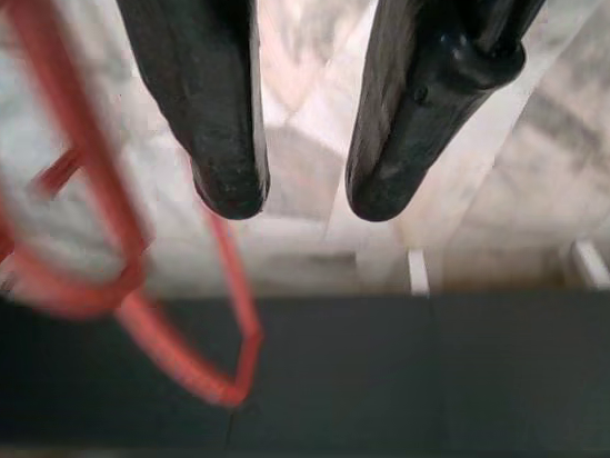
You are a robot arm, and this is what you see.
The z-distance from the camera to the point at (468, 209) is 1027 mm.
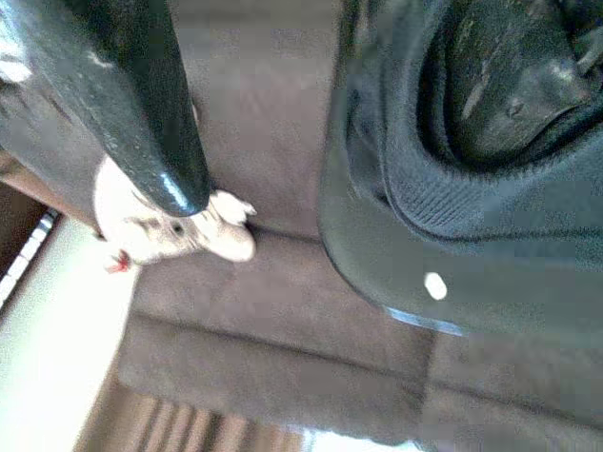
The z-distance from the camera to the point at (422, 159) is 75 mm.
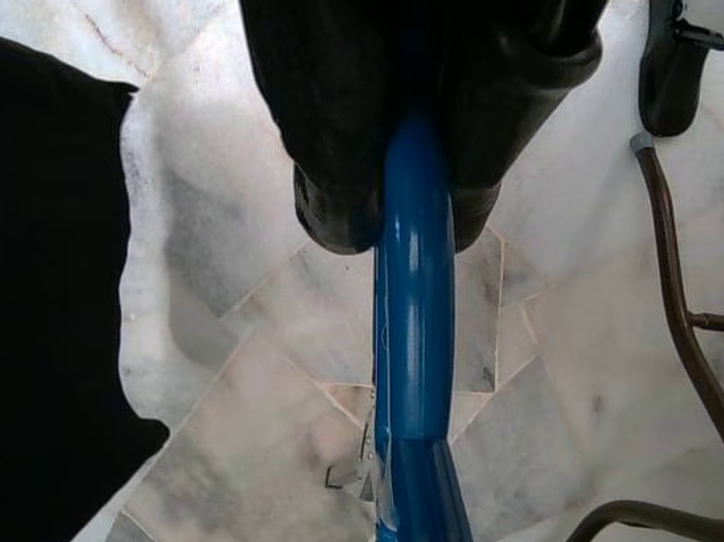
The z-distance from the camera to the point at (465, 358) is 645 mm.
